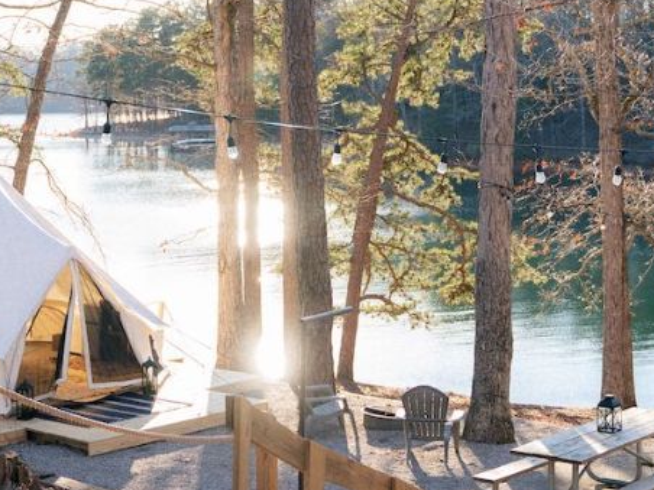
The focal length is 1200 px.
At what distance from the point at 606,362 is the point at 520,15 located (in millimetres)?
7166

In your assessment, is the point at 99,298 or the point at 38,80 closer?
the point at 99,298

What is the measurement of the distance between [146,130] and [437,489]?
163 ft

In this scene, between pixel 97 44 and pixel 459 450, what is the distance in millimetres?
9568

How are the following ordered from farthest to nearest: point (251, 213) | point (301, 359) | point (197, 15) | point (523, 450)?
point (197, 15)
point (251, 213)
point (301, 359)
point (523, 450)

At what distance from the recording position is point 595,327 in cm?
2612

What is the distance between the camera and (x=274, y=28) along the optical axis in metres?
17.5

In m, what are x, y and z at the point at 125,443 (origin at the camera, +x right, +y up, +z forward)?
(-1.61, -1.58, 9.53)

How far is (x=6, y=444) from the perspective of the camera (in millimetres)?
9484

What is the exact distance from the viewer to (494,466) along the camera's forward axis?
962 cm

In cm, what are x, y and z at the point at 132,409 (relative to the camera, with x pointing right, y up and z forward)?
(-171, -144, 1049)

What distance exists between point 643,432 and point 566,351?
612 inches

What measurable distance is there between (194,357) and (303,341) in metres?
2.57

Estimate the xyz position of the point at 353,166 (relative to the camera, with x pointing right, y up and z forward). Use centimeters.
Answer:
(40, 119, 1839)

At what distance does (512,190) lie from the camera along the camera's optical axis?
10.6m

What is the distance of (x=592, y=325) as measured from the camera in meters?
26.3

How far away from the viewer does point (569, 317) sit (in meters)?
27.2

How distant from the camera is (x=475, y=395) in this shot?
10.8m

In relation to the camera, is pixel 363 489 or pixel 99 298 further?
pixel 99 298

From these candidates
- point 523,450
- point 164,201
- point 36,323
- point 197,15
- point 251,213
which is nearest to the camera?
point 523,450

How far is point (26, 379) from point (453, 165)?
8.86 meters

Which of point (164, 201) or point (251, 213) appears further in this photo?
point (164, 201)

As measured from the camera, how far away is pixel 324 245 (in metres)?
12.1
